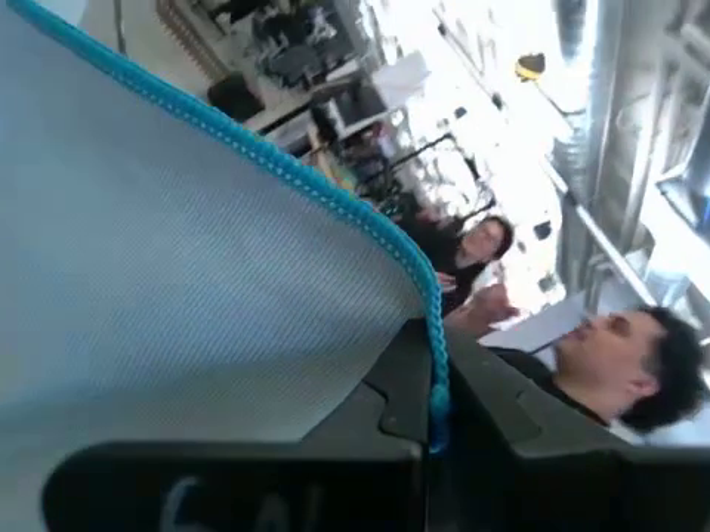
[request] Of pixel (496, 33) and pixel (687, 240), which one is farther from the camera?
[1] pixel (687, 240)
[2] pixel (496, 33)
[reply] [2]
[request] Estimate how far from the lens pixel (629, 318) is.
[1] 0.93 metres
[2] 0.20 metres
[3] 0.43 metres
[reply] [1]
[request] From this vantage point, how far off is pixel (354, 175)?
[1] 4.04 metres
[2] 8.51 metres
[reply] [1]
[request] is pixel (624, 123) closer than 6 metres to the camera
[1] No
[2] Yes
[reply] [2]
